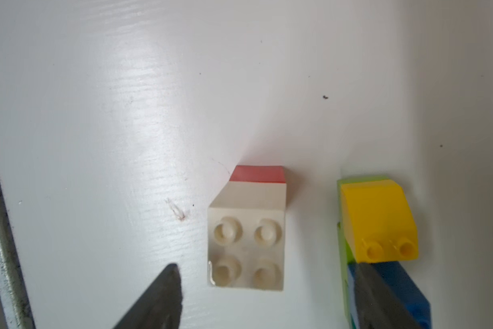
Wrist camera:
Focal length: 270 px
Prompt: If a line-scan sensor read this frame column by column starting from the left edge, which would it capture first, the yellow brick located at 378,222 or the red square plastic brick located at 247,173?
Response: the red square plastic brick

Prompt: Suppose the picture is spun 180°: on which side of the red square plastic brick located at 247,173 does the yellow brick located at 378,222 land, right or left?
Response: left

